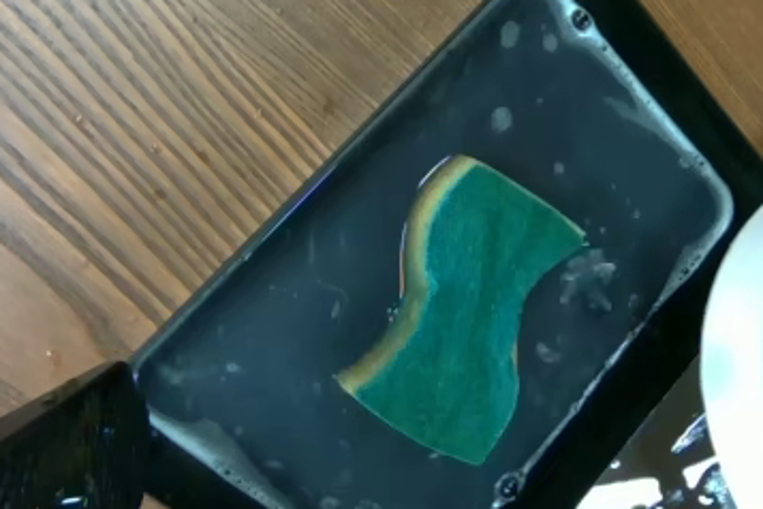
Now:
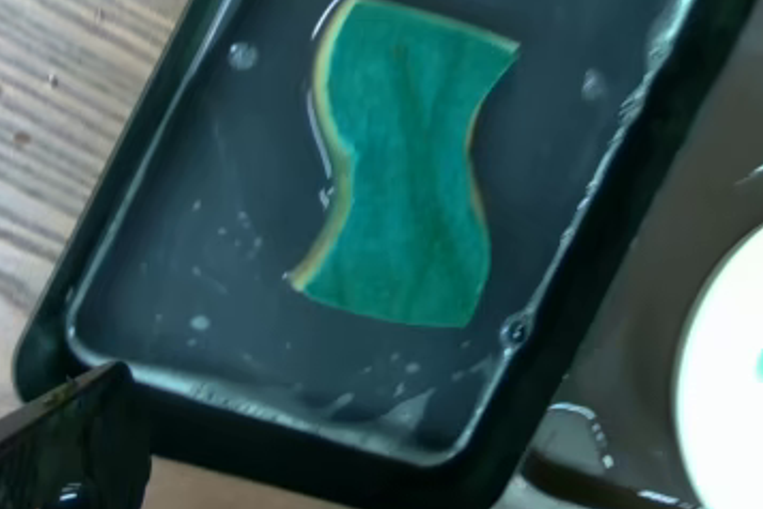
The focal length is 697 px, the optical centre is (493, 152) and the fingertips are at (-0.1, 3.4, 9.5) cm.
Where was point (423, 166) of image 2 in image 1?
[485, 312]
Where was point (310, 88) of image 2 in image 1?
[407, 223]
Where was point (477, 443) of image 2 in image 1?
out of view
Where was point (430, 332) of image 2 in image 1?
[449, 463]
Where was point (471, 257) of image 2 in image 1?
[500, 403]
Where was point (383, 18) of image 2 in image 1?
[494, 182]
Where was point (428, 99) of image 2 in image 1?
[505, 258]
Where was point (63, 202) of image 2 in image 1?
[169, 257]
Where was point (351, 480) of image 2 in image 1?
out of view
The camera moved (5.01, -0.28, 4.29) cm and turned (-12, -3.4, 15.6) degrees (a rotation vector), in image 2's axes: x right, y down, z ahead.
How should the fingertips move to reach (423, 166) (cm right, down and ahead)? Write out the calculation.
Match in image 1: (485, 312)
Lens distortion: small
Without the rotation = (485, 312) rotated by (12, 3.4, -15.6) degrees = (549, 156)
Disparity in x = 549 - 423 = 126 px
Pixels from centre = 549 - 493 = 56 px
Depth = (focal length * move right - pixels from centre * move ahead) / disparity = (697 * 5.01 - 56 * 4.29) / 126 = (3491.97 - 240.24) / 126 = 3251.73 / 126 = 25.8 cm
Right of the camera = (x - centre x) * depth / focal length = (423 - 493) * 25.8 / 697 = -2.6 cm
Down from the camera = (y - centre y) * depth / focal length = (166 - 152) * 25.8 / 697 = 0.5 cm
Offset = (right, down, depth) - fingertips = (-2.6, 0.5, 25.8) - (-0.1, 3.4, 9.5) = (-2.5, -2.9, 16.3) cm
If I closed now, would that point be between the fingertips? no
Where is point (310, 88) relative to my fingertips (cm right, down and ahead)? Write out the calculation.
Match in image 1: (407, 223)
Lens distortion: small
Without the rotation = (407, 223) rotated by (12, 3.4, -15.6) degrees = (451, 93)
Disparity in x = 451 - 310 = 141 px
Pixels from centre = 451 - 493 = -42 px
Depth = (focal length * move right - pixels from centre * move ahead) / disparity = (697 * 5.01 - (-42) * 4.29) / 141 = (3491.97 - (-180.18)) / 141 = 3672.15 / 141 = 26.0 cm
Right of the camera = (x - centre x) * depth / focal length = (310 - 493) * 26.0 / 697 = -6.8 cm
Down from the camera = (y - centre y) * depth / focal length = (88 - 152) * 26.0 / 697 = -2.4 cm
Offset = (right, down, depth) - fingertips = (-6.8, -2.4, 26.0) - (-0.1, 3.4, 9.5) = (-6.7, -5.8, 16.5) cm
If I closed now, would that point be between the fingertips? no
